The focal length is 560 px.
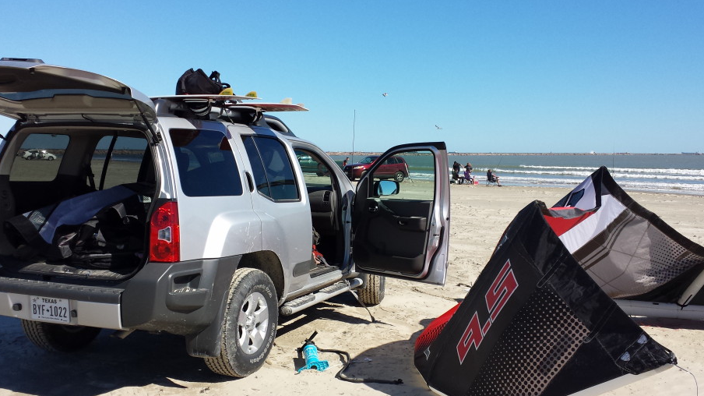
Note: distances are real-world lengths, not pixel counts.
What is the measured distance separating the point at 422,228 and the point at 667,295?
2.82 m

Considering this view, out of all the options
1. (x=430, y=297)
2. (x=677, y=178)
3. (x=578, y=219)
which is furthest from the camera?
(x=677, y=178)

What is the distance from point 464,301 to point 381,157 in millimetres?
2082

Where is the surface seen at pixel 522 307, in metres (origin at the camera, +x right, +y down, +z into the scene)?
(1.00, 0.64, 3.24)

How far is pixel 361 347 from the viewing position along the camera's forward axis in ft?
16.6

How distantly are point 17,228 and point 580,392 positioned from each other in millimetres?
3867

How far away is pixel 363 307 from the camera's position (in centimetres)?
647

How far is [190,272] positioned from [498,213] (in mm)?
13659

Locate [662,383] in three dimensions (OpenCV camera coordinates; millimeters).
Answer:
(2427, 1446, 4315)

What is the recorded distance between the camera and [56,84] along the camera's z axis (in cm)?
355

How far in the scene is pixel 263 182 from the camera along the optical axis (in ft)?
15.2

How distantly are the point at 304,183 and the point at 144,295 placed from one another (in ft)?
6.54

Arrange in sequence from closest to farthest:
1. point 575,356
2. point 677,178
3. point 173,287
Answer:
point 575,356 < point 173,287 < point 677,178

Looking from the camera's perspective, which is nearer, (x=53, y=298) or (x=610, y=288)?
(x=53, y=298)

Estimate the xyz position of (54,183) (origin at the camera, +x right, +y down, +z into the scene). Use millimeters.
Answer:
(-2462, -118, 4615)

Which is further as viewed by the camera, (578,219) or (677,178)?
(677,178)

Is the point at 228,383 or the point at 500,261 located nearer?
the point at 500,261

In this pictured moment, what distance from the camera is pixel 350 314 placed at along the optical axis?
615 centimetres

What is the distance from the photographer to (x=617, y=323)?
290cm

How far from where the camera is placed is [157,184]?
364 cm

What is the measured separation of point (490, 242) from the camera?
1079 centimetres

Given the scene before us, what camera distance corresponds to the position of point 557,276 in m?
3.12

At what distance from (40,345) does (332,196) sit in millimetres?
2972
